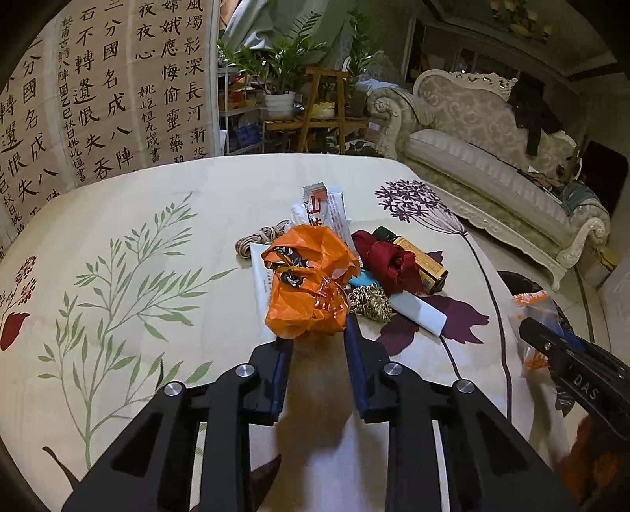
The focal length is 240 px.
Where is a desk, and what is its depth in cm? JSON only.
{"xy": [157, 354], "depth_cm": 12.3}
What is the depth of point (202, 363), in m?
0.126
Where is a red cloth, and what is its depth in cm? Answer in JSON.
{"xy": [388, 261], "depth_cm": 14.9}
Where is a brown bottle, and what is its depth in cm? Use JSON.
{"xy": [421, 259], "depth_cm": 17.5}
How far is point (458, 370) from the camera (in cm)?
13.2
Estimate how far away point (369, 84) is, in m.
2.028
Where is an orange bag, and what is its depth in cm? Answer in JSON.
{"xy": [309, 282], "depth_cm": 11.2}
